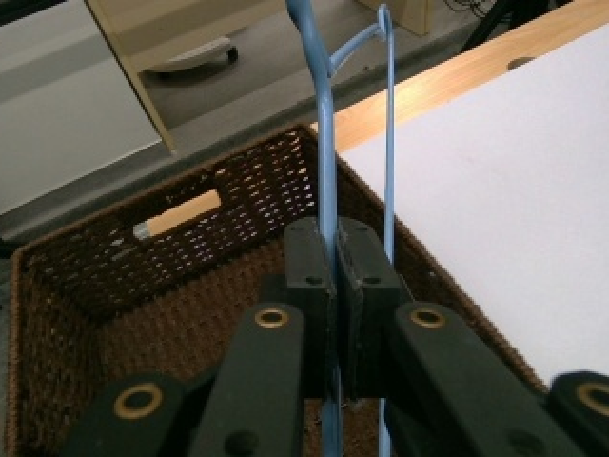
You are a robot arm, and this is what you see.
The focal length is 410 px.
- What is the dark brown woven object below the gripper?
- It is a basket.
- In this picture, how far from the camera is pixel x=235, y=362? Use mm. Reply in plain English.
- Pixel x=235, y=362 is at a depth of 61mm.
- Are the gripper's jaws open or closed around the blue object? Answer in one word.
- Closed
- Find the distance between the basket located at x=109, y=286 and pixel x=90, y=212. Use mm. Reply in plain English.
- As the crow flies, the basket located at x=109, y=286 to pixel x=90, y=212 is 1139mm.
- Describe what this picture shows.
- A dark robot gripper holds a thin, bent light-blue object over a brown woven container beside a white surface with a wooden edge.
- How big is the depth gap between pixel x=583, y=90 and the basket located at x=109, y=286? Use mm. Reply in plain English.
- The front-to-back separation from the basket located at x=109, y=286 back to pixel x=583, y=90 is 132mm.
